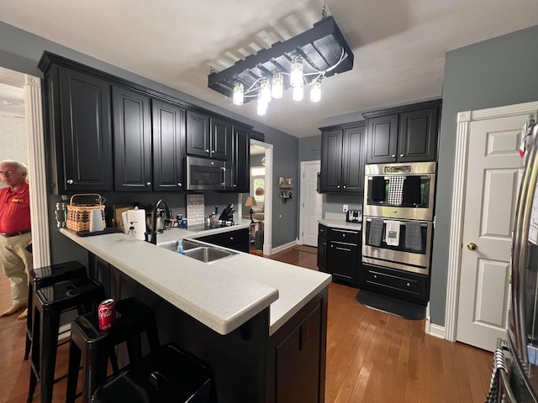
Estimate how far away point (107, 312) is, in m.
1.06
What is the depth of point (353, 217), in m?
3.90
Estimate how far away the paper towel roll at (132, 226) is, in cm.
199.3
